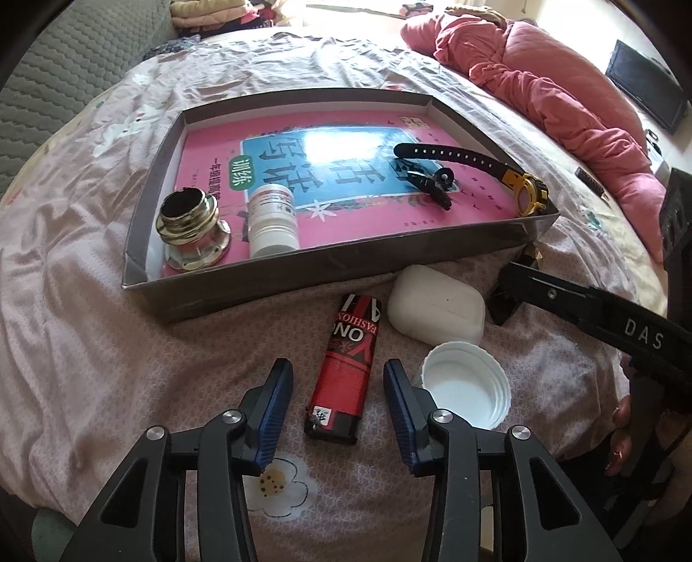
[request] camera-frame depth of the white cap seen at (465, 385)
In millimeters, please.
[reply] 119 millimeters
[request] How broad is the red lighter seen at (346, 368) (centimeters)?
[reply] 2.3 centimeters
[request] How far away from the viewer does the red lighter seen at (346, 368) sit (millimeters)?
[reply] 118 millimeters
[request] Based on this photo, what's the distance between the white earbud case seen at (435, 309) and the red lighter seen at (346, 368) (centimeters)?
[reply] 5.6 centimeters
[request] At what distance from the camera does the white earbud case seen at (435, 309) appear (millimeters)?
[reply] 135 millimeters
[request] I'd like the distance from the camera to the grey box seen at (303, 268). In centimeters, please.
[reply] 12.2 centimeters
